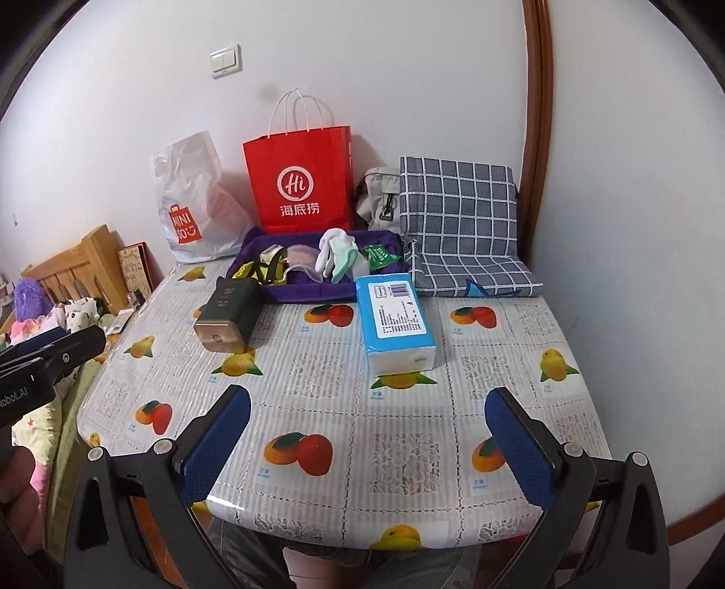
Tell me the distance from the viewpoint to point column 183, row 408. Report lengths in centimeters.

32.7 cm

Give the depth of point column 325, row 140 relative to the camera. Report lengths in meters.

0.511 m

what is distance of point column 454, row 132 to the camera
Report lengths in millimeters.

593 mm

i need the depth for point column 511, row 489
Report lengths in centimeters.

23.8 cm

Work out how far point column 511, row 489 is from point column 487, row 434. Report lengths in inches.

3.1 in

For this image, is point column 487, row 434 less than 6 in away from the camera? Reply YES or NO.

NO

